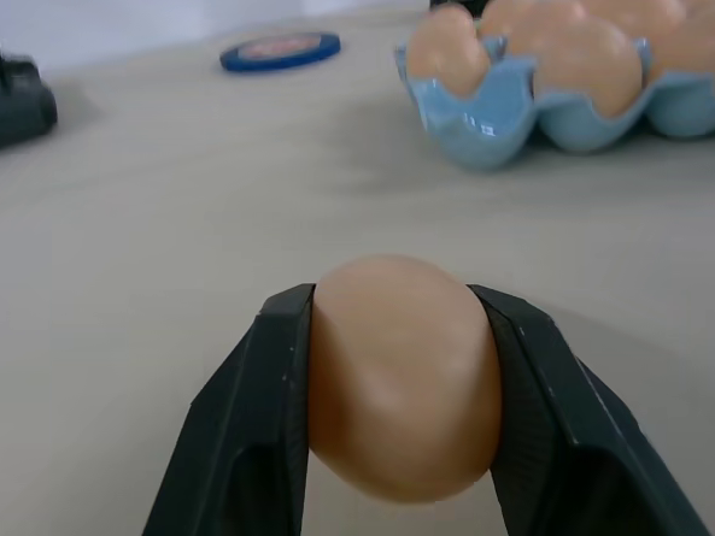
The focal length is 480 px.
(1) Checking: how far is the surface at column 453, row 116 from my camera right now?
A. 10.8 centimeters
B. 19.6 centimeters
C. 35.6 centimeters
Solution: B
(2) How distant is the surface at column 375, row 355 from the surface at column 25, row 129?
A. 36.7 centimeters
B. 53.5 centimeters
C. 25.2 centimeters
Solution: A
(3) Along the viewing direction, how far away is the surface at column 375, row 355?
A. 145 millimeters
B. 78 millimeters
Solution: B
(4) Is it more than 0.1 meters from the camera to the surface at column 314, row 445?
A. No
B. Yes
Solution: A
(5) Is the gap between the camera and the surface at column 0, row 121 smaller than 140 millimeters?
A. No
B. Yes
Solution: A
